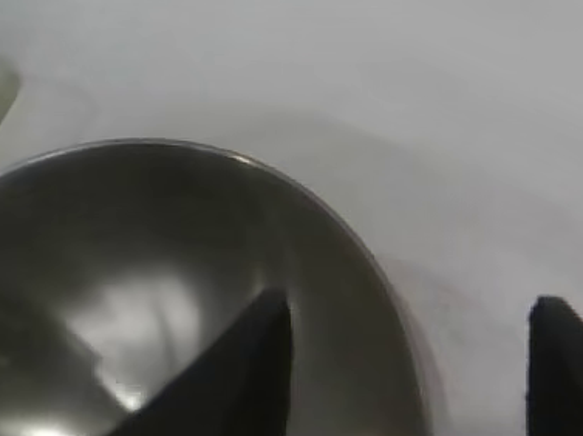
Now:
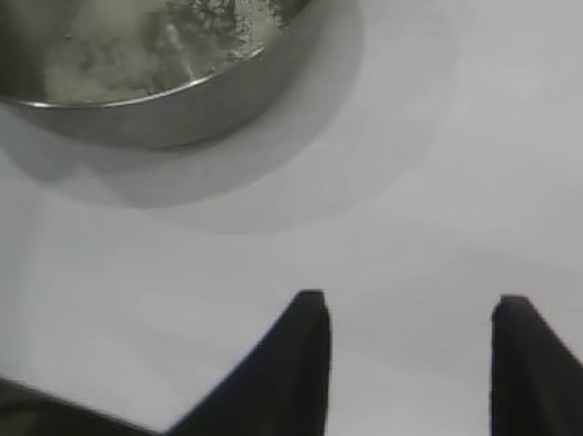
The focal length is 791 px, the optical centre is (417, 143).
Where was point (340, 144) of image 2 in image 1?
out of view
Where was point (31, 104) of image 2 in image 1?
out of view
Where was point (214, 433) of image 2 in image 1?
on the gripper
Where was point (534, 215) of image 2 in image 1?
out of view
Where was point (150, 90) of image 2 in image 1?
out of view
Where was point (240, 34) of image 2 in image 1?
out of view
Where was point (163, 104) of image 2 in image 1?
out of view
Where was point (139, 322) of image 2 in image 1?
out of view
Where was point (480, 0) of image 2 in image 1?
out of view
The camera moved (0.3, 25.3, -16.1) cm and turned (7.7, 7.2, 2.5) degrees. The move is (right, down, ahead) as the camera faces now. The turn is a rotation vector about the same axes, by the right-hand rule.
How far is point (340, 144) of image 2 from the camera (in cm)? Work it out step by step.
Same point in image 1: out of view, so can't triangulate
Depth ≈ 38.7 cm
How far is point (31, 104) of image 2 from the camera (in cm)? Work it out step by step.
Same point in image 1: out of view, so can't triangulate
Depth ≈ 30.8 cm
